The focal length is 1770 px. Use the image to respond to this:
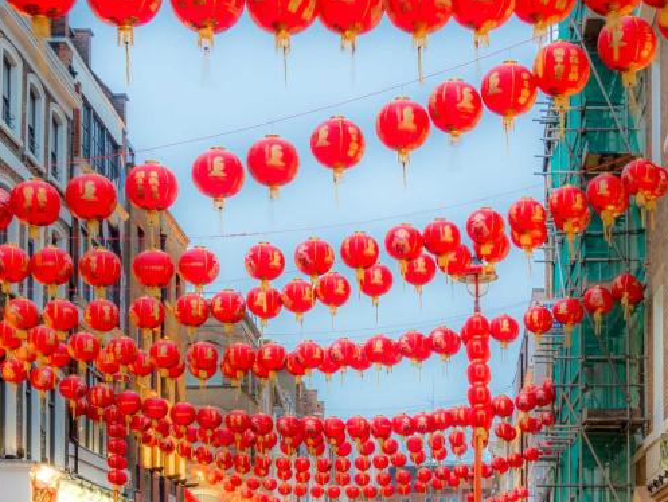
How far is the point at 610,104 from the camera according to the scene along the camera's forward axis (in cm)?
3349

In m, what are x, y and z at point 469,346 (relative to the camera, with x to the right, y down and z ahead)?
(2.48, 1.75, 32.46)

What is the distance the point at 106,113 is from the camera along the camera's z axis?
49.7m

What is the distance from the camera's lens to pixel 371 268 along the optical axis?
24074 mm

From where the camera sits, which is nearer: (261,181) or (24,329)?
(261,181)

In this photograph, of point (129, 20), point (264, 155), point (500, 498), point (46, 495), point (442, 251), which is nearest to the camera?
point (129, 20)

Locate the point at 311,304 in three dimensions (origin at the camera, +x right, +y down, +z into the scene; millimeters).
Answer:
(-324, 761, 25024)

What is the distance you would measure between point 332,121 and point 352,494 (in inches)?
1291

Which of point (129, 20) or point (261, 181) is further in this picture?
point (261, 181)

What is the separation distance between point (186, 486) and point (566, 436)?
2511cm

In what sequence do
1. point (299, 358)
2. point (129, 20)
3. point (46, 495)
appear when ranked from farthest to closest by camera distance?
point (46, 495) > point (299, 358) > point (129, 20)

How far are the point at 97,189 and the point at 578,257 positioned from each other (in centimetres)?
1908

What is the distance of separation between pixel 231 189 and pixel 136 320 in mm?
8453

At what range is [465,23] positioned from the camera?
46.2 feet

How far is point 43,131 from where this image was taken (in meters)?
40.7

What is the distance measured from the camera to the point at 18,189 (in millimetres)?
19219

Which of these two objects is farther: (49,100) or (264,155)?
(49,100)

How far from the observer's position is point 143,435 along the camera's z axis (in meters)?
39.8

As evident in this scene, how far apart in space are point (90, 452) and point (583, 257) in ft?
47.8

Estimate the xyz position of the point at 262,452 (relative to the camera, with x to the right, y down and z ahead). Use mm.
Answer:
(-1742, 4935, 43145)

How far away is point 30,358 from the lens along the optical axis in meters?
30.2

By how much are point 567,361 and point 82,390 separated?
39.8 ft

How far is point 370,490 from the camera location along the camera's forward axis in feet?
157
